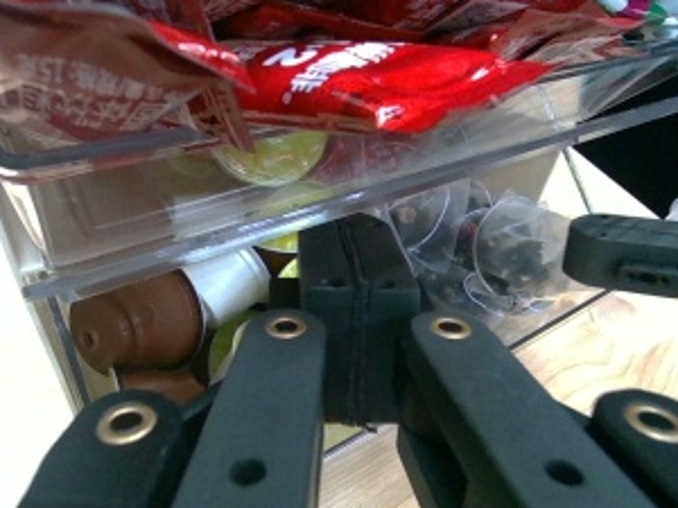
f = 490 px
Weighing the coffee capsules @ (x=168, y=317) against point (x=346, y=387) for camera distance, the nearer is point (x=346, y=387).
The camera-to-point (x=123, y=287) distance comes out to 177 mm.
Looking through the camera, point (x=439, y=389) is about 67 mm away.
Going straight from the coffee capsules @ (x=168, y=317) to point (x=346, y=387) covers 115 mm.
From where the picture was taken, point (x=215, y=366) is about 196 mm away.
